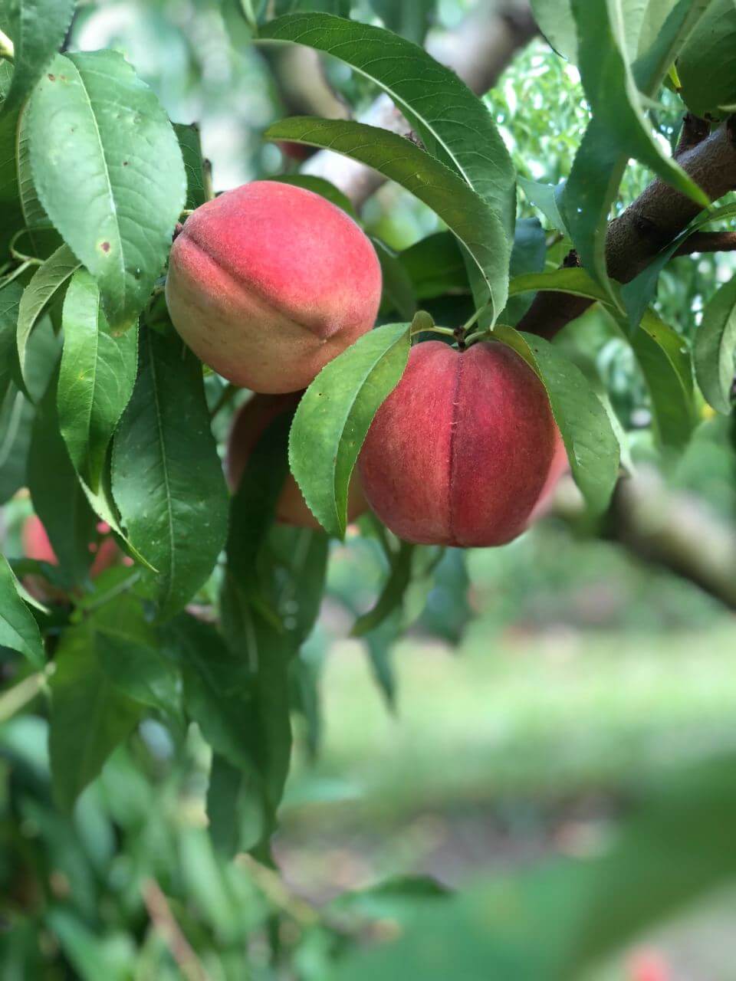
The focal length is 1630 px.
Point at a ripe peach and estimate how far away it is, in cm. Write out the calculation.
Position in the image: (272, 284)
Opposite edges: (165, 290), (380, 279)
Size in the image = sqrt((380 - 165)^2 + (290 - 279)^2) = 215 px
Actual size ≈ 7.0 cm
Distance from the camera = focal length * actual size / size in the image = 1630 * 7.0 / 215 = 53.1 cm
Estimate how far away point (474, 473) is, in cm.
53.4
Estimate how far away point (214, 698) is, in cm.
65.0
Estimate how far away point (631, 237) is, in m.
0.540
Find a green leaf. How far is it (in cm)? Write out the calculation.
Position in the image: (170, 472)
Opposite edges: (160, 335), (179, 609)
Size in the image = sqrt((179 - 160)^2 + (609 - 335)^2) = 275 px
Actual size ≈ 9.5 cm
Distance from the camera = focal length * actual size / size in the image = 1630 * 9.5 / 275 = 56.3 cm
